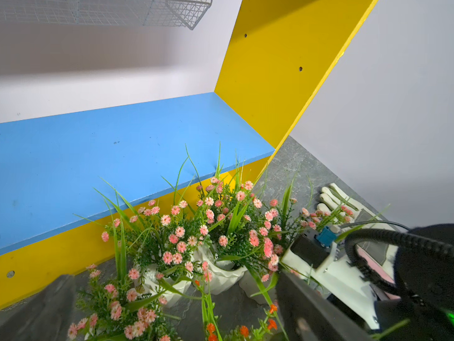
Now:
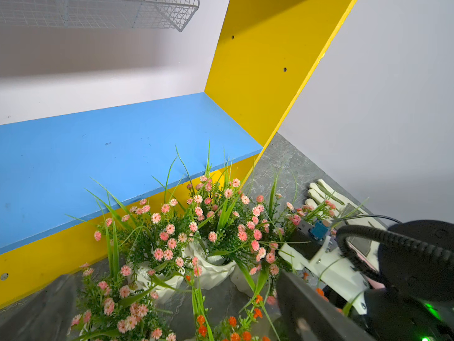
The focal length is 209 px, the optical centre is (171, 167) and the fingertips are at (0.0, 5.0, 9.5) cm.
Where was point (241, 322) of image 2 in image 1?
[253, 333]
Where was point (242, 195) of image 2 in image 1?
[254, 199]
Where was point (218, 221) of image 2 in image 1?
[229, 224]
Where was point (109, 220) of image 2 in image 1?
[117, 221]
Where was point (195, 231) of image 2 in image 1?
[205, 235]
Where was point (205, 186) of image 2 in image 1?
[216, 188]
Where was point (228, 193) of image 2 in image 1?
[240, 196]
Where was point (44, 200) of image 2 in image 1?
[52, 198]
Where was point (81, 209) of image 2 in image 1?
[89, 208]
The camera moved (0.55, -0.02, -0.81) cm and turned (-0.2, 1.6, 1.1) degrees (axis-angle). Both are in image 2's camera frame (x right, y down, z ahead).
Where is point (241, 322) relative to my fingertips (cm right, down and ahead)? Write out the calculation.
Same point in image 1: (253, 333)
Lens distortion: small
With the camera's turn undone = (253, 333) rotated by (0.2, -1.6, -1.1) degrees = (249, 329)
Disparity in x = 249 - 241 = 8 px, too small to triangulate
Depth by eye ≈ 20.3 cm
Right of the camera ≈ 6.8 cm
Down from the camera ≈ 14.1 cm
From the fingertips = (right, down, depth) - fingertips = (6.8, 14.1, 20.3) - (0.0, 5.0, 9.5) = (6.8, 9.1, 10.8) cm
Would closing now pinch that exact spot? no
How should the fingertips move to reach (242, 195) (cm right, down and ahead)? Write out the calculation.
Same point in image 1: (254, 199)
Lens distortion: small
With the camera's turn undone = (254, 199) rotated by (0.2, -1.6, -1.1) degrees = (248, 196)
Disparity in x = 248 - 242 = 6 px, too small to triangulate
Depth by eye ≈ 28.1 cm
Right of the camera ≈ 9.6 cm
Down from the camera ≈ 3.5 cm
From the fingertips = (right, down, depth) - fingertips = (9.6, 3.5, 28.1) - (0.0, 5.0, 9.5) = (9.6, -1.5, 18.6) cm
Would closing now pinch that exact spot? no
